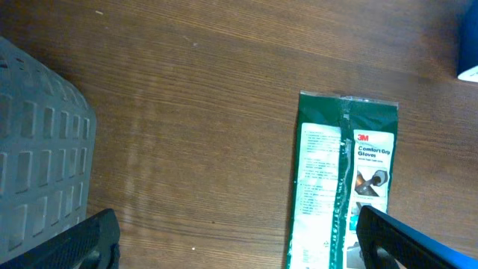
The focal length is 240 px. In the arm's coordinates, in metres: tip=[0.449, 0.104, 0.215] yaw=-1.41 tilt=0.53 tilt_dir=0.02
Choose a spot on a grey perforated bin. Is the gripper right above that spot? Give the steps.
Grey perforated bin: at (47, 114)
Going straight down, the gripper lands at: (223, 172)
Gap right in the image ≈ -0.149 m
Gap up in the image ≈ 0.056 m
Image right, in the arm's axes = (cos(yaw), sin(yaw)) = (cos(-1.41), sin(-1.41)) = (0.160, -0.987)
Image up, in the arm's axes = (-sin(yaw), cos(yaw)) = (0.987, 0.160)
Move = gap right · image right + gap up · image up = -0.149 · (0.160, -0.987) + 0.056 · (0.987, 0.160) = (0.031, 0.156) m
Goal = tip + move = (0.449, 0.104) + (0.031, 0.156) = (0.480, 0.260) m
Length of the move = √(0.031² + 0.156²) = 0.159 m
Lined up (within 0.02 m)? 0.159 ≥ 0.02, so no
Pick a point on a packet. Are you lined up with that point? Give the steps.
Packet: at (347, 125)
Going straight down, the gripper lands at: (223, 172)
Gap right in the image ≈ 0.166 m
Gap up in the image ≈ 0.064 m
Image right, in the arm's axes = (cos(yaw), sin(yaw)) = (cos(-1.41), sin(-1.41)) = (0.160, -0.987)
Image up, in the arm's axes = (-sin(yaw), cos(yaw)) = (0.987, 0.160)
Move = gap right · image right + gap up · image up = 0.166 · (0.160, -0.987) + 0.064 · (0.987, 0.160) = (0.090, -0.154) m
Goal = tip + move = (0.449, 0.104) + (0.090, -0.154) = (0.539, -0.050) m
Length of the move = √(0.090² + (-0.154)²) = 0.178 m
Lined up (within 0.02 m)? 0.178 ≥ 0.02, so no
